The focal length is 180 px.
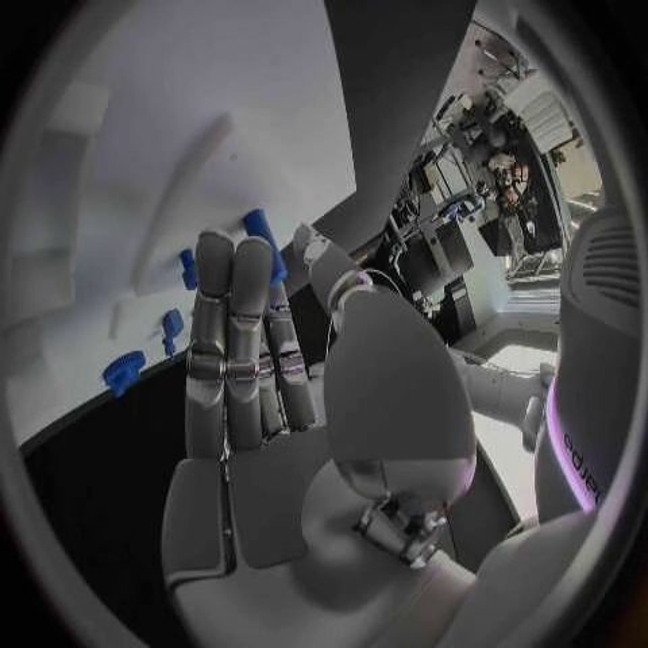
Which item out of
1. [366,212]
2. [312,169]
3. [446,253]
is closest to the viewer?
[312,169]

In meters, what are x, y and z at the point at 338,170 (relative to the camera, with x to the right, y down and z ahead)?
(0.016, -0.103, 0.132)

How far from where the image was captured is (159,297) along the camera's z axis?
11.7 centimetres

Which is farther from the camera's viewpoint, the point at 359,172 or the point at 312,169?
the point at 359,172

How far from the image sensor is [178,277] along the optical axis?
0.116 metres

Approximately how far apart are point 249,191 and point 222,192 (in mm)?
19

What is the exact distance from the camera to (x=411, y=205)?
146.3cm

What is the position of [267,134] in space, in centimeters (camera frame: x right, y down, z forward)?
(-2.5, -7.4, 6.8)

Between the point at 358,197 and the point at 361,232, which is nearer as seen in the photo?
the point at 358,197

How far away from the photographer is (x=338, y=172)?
13.3cm

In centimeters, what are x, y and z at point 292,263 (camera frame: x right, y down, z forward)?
(-4.8, -8.6, 31.8)

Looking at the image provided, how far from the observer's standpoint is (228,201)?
0.091m

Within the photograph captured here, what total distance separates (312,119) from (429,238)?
4.156 feet

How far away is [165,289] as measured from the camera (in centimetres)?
11.4

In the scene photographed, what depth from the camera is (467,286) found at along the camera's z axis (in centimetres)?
237.7

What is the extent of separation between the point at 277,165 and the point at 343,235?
27.5cm

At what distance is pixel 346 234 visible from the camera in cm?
35.0

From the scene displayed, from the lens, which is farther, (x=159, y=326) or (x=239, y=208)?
(x=159, y=326)

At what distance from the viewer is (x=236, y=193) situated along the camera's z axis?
3.56 inches

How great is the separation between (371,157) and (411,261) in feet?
3.857

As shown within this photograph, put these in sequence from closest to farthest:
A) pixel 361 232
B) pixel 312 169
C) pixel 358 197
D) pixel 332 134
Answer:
pixel 332 134 < pixel 312 169 < pixel 358 197 < pixel 361 232

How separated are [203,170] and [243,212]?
0.154 ft

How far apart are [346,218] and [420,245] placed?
1.133 meters
